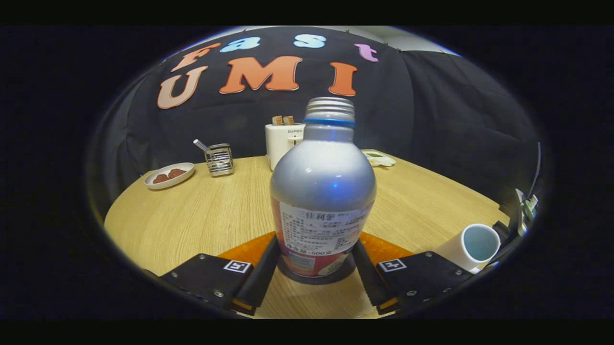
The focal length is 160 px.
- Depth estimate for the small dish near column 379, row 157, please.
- 0.521 metres
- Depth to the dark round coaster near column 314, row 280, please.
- 0.127 metres
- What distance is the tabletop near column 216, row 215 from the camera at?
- 0.228 metres
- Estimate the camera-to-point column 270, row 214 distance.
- 0.243 metres
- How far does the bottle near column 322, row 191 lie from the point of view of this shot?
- 0.076 metres
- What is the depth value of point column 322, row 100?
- 0.079 metres
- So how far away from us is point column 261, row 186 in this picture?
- 0.338 metres
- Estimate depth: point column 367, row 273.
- 0.076 metres
